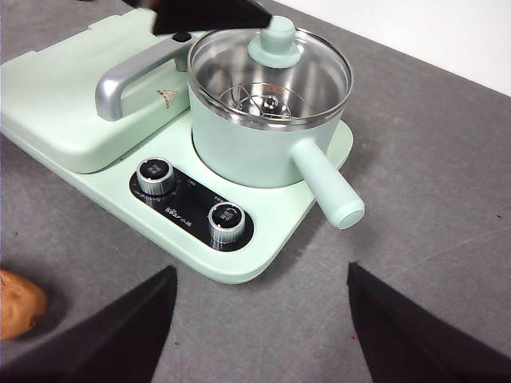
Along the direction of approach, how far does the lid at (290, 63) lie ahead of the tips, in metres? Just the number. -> 0.245
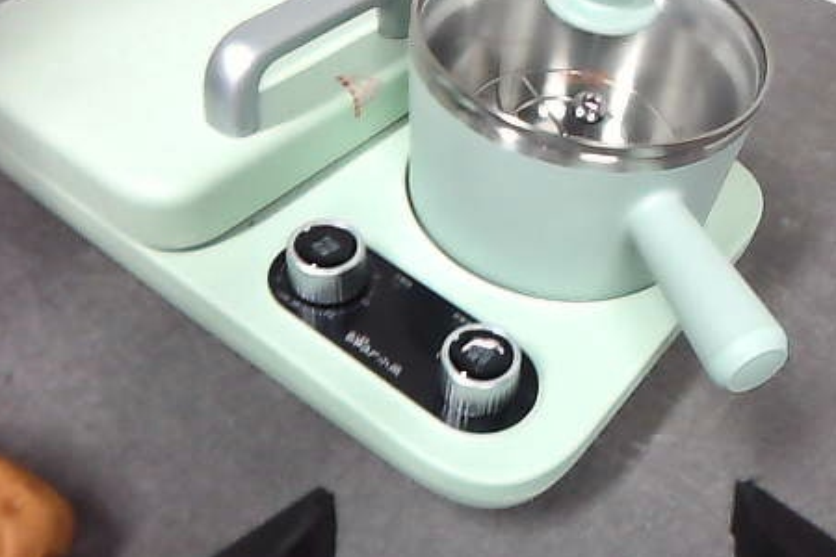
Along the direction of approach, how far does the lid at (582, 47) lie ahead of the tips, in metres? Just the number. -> 0.309
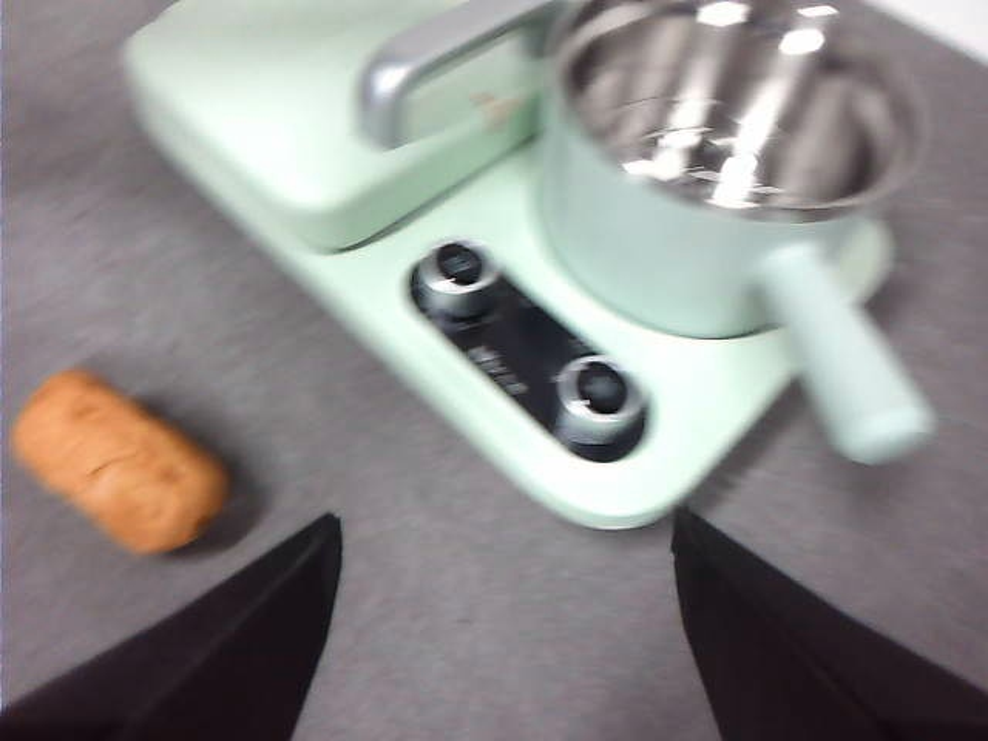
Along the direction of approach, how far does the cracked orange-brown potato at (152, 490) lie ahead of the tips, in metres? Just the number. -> 0.139
